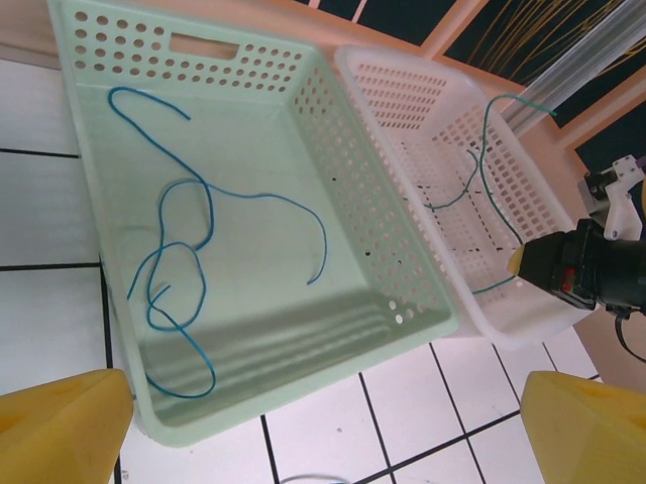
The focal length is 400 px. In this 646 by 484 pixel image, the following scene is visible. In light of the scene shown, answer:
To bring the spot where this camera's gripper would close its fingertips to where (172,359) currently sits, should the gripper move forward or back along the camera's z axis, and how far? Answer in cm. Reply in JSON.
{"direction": "forward", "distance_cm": 19.2}

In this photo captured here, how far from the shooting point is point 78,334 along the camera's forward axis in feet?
0.872

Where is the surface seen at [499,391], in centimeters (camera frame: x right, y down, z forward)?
(19.5, 16.2, 43.4)

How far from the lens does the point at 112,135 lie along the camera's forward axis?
13.73 inches

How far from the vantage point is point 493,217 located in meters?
0.572

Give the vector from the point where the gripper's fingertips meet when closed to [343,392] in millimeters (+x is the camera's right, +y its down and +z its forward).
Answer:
(18, 93, 248)

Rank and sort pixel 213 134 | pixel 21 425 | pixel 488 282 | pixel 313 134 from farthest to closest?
pixel 488 282 > pixel 313 134 > pixel 213 134 > pixel 21 425

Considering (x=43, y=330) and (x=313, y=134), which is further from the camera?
(x=313, y=134)

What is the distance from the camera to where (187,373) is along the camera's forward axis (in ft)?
0.938

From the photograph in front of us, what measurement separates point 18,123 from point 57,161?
43mm

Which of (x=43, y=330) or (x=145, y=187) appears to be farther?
(x=145, y=187)

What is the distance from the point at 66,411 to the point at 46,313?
23.3cm

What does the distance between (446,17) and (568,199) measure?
0.352m

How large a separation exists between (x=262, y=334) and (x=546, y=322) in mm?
252

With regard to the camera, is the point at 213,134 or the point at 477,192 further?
the point at 477,192

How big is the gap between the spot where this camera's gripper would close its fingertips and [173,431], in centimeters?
13.7

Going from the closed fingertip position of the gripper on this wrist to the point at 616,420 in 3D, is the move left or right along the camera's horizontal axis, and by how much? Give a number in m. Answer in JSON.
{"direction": "right", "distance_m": 0.049}

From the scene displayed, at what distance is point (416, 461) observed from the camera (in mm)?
344

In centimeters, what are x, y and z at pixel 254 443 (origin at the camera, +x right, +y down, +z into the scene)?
(-4.8, 14.4, 28.7)

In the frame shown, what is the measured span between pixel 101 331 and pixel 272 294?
0.441 feet

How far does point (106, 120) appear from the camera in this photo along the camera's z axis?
35.3 centimetres

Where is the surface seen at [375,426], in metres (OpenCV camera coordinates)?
(0.047, 0.156, 0.341)

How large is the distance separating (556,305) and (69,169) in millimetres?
471

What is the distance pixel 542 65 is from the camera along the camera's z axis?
60.9cm

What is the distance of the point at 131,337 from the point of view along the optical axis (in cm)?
20.7

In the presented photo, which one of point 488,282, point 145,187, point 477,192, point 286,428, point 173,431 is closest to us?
point 173,431

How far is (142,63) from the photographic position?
0.365 metres
